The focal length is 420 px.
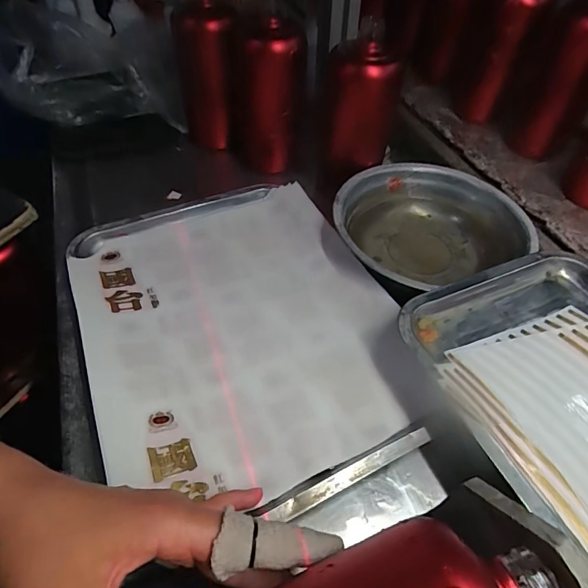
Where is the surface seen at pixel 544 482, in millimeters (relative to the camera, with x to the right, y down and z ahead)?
(156, 118, 262)

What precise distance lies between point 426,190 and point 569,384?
0.276 m

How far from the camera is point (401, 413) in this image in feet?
1.121

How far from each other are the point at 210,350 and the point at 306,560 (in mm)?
207

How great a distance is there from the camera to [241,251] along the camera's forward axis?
1.462 feet

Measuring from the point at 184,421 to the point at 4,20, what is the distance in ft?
1.911

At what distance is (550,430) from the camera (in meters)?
0.290

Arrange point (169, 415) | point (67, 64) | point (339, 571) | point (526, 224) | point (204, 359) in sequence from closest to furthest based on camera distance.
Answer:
point (339, 571) → point (169, 415) → point (204, 359) → point (526, 224) → point (67, 64)

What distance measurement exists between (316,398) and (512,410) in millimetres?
145

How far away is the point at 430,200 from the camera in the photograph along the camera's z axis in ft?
1.649

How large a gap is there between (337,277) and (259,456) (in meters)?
0.190

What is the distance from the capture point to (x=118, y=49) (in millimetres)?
602

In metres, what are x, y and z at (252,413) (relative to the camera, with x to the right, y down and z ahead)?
(-0.033, 0.095, 0.334)

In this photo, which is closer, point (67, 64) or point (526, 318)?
point (526, 318)

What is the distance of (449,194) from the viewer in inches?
19.28

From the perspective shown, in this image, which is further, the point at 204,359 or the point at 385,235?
the point at 385,235

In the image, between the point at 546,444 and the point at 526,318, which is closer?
the point at 546,444

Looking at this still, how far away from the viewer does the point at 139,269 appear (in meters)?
0.430

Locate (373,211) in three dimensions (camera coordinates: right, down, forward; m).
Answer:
(0.094, -0.098, 0.498)

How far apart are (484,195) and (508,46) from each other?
0.923 ft

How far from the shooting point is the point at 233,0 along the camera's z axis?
0.551m

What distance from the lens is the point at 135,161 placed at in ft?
1.876

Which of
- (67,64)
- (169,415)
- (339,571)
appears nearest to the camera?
(339,571)
